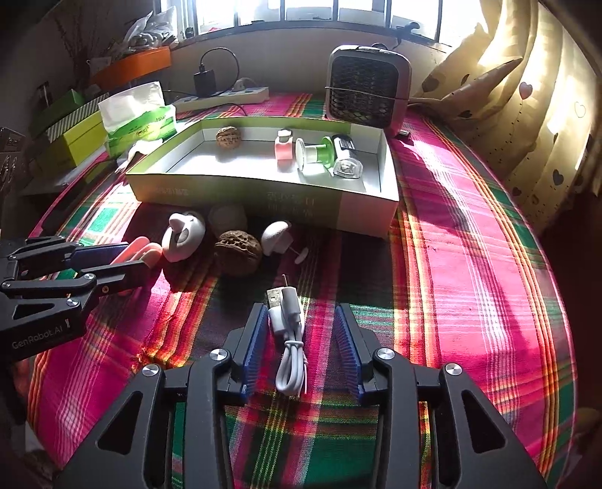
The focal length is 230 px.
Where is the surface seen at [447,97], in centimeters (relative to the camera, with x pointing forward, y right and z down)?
(33.9, 32.3, -33.7)

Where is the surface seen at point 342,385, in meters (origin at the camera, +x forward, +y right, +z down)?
(0.101, 0.022, 0.067)

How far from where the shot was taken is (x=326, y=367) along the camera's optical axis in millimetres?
108

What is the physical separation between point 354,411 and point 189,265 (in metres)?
0.137

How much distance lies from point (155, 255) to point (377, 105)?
11.78 inches

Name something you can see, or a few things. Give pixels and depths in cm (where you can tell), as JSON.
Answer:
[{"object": "coiled white cable", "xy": [287, 338]}, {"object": "plaid tablecloth", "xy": [470, 285], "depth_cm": 13.5}]

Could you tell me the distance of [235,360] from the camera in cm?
7.3

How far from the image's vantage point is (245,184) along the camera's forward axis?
0.151 meters

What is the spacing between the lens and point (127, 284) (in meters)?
0.117

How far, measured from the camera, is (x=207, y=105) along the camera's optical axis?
1.384ft

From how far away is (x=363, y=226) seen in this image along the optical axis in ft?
0.510

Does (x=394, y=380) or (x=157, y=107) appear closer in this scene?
(x=394, y=380)

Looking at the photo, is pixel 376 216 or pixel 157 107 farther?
pixel 157 107

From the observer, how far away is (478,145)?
1.586 feet

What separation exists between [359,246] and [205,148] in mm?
236

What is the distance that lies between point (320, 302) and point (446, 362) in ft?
0.281

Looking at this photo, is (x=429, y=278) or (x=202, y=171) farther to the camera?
(x=202, y=171)

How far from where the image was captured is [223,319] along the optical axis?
125mm
